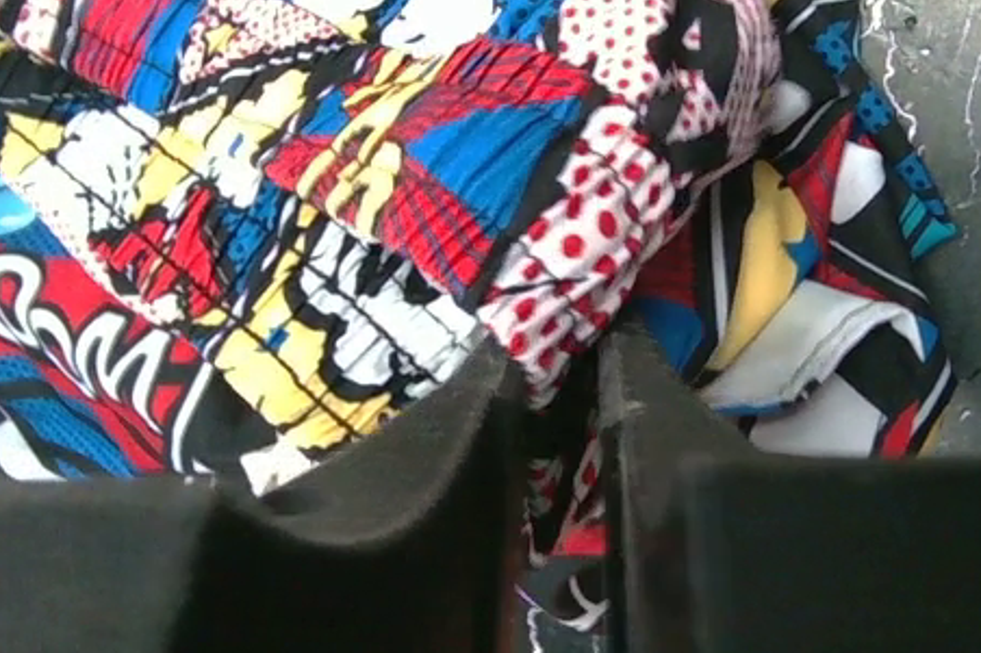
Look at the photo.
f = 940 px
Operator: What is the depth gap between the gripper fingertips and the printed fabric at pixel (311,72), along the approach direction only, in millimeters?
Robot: Roughly 60 mm
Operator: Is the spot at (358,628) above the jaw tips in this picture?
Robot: No
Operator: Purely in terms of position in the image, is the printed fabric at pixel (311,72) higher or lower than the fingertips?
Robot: Higher
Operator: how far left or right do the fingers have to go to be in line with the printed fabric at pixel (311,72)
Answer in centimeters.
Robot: 5.2 cm to the left
